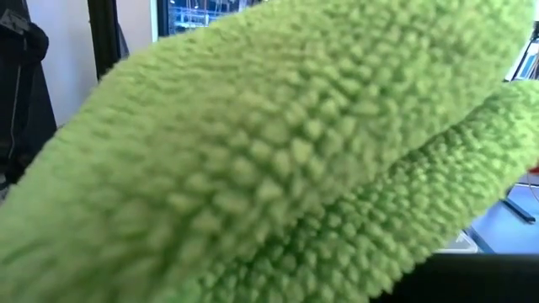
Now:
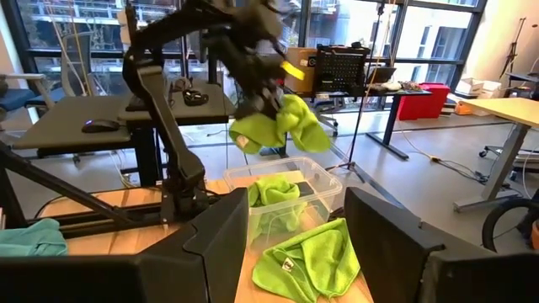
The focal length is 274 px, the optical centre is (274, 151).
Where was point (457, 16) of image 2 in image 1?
out of view
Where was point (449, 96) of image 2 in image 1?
out of view
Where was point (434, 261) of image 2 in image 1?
on the gripper
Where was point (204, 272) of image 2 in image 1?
on the gripper
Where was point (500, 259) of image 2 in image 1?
on the gripper
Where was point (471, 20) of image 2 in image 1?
out of view
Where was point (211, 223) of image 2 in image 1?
on the gripper
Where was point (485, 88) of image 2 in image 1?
out of view
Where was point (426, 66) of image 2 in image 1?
out of view
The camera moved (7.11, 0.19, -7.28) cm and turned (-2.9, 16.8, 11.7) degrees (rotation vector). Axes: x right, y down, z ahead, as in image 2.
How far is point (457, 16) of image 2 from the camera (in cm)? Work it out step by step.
Match in image 1: out of view, so can't triangulate
Depth ≈ 449.1 cm
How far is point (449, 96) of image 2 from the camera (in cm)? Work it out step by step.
Match in image 1: out of view, so can't triangulate
Depth ≈ 474.9 cm
